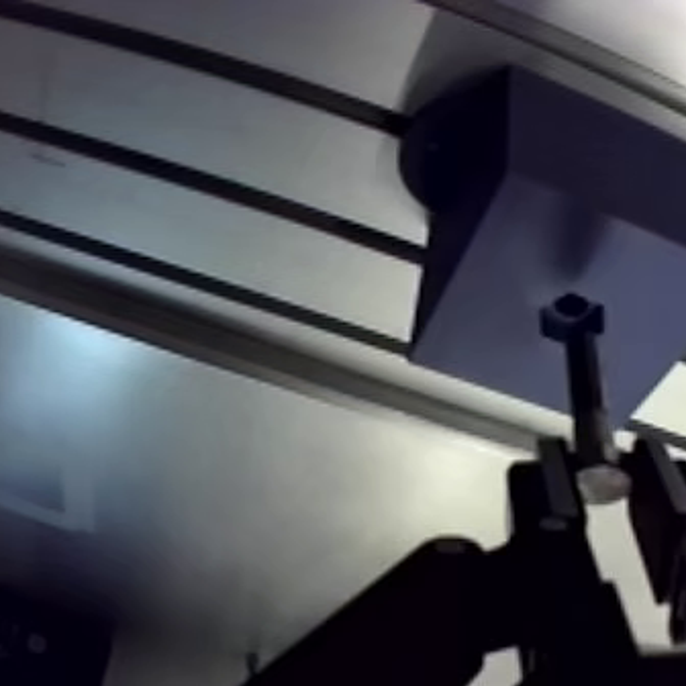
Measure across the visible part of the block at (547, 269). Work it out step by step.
Physical size: about 9.8 cm
Endpoints: (494, 391), (617, 111)
Size in pixels = sqrt((617 - 494)^2 + (391 - 111)^2) = 306 px
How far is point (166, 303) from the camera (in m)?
0.322
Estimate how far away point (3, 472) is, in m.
0.408
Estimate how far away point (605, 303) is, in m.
0.217
